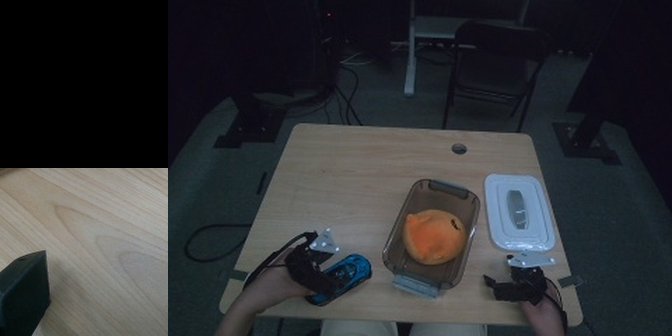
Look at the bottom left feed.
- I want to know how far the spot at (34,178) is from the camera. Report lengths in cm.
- Approx. 14.2 cm.
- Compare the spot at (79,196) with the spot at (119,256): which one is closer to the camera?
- The spot at (119,256).
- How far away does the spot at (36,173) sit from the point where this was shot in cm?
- Approx. 14.4 cm.
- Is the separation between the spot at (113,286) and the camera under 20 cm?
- Yes.
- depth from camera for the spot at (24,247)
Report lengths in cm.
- Approx. 11.9 cm.
